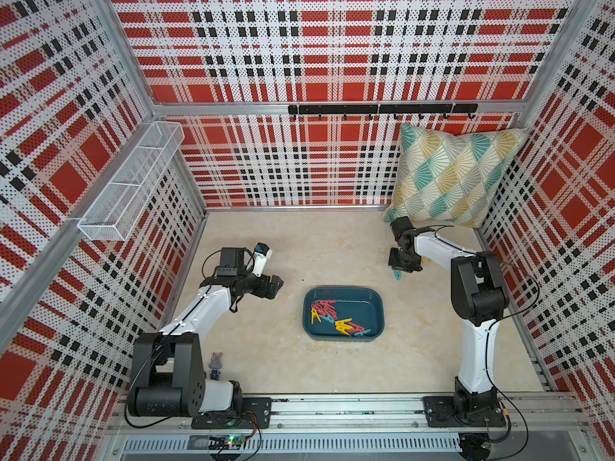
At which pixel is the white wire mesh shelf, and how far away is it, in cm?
(115, 212), 70.5 cm
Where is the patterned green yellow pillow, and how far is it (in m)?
(444, 178), 0.964 m
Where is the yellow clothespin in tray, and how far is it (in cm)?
(342, 326), 89.7 cm
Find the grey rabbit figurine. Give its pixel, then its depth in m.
(215, 363), 0.814 m
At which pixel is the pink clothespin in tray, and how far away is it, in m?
(323, 307), 0.936 m
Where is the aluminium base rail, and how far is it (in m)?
(317, 429), 0.735 m
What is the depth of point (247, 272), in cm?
79.7
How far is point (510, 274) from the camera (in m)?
1.04
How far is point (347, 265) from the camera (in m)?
1.06
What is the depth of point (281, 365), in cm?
83.7
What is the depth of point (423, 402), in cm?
76.3
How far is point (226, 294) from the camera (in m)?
0.62
